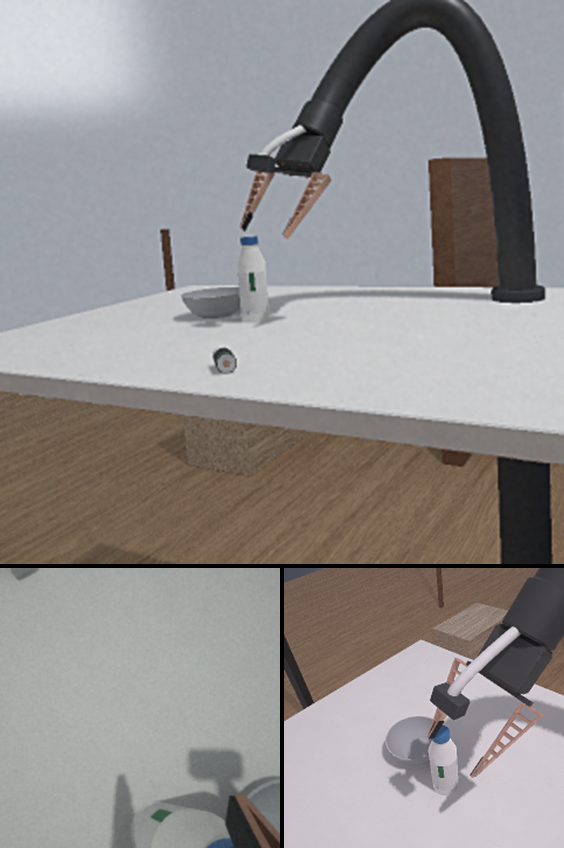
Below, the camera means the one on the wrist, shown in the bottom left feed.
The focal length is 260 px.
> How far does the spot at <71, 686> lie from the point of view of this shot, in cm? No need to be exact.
26
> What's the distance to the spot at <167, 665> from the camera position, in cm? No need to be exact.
29
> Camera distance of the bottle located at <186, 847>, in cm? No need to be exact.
12
